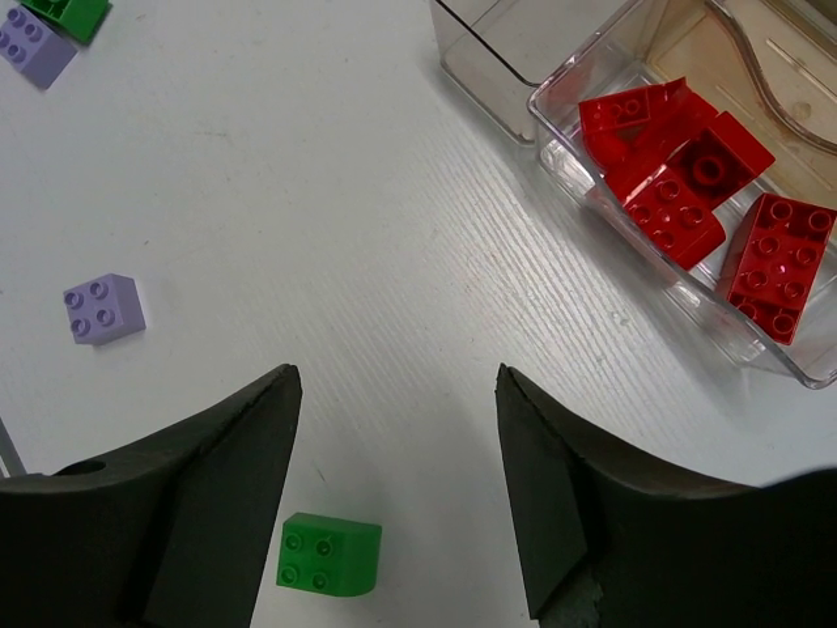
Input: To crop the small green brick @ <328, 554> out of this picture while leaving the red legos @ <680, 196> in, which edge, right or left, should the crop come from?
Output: left
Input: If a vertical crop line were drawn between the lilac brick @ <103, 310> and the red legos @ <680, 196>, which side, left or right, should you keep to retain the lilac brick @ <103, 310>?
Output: left
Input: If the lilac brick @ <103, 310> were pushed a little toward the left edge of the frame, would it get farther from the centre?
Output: yes
